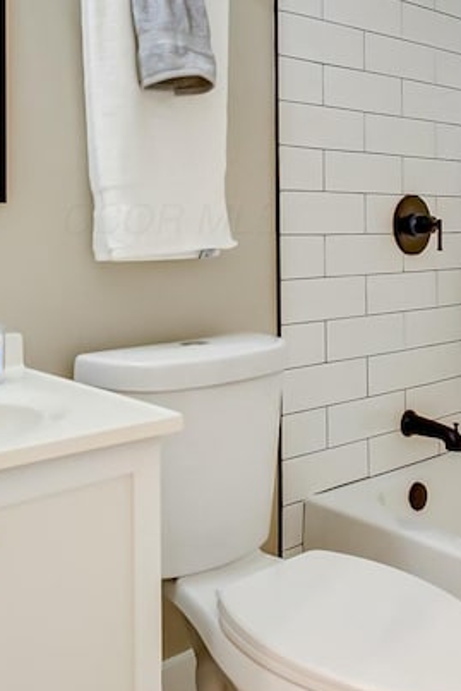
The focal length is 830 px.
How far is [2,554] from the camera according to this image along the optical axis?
106cm

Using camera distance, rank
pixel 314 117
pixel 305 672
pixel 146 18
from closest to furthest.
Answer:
pixel 305 672, pixel 146 18, pixel 314 117

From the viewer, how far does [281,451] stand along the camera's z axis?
6.85 ft

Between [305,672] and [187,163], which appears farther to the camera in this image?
[187,163]

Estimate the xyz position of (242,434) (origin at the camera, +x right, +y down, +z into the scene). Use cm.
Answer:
(2, 16, 164)

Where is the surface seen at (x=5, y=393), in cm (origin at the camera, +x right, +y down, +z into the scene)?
(-37, 7, 137)

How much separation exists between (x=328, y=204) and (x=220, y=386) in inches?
30.2

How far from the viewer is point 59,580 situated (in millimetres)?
1127

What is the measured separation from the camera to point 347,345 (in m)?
2.24

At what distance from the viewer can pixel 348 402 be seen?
2.26 meters

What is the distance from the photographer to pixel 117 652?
47.7 inches

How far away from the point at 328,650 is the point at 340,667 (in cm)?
5

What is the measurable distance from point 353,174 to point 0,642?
1525 millimetres

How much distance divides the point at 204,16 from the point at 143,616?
1.11 m

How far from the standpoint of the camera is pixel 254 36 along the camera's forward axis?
191 centimetres

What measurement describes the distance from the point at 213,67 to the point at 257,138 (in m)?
0.36

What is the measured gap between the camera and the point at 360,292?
89.2 inches

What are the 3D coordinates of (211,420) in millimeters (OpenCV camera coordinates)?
(-38, 131, 1582)

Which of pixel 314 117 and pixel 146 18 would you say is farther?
pixel 314 117

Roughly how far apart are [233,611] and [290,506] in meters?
0.73

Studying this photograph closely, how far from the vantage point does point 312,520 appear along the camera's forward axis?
2171 mm

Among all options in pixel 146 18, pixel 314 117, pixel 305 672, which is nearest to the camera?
pixel 305 672
